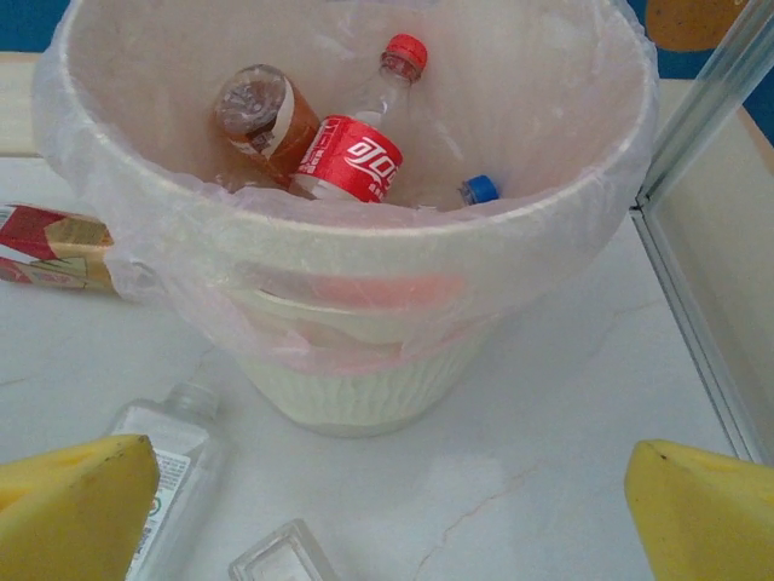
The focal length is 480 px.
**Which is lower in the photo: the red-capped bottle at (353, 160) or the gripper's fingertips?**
the gripper's fingertips

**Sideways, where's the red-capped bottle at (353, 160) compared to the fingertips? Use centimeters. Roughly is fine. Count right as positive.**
-2

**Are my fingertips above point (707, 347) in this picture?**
no

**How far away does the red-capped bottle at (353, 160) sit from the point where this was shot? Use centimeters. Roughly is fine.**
30

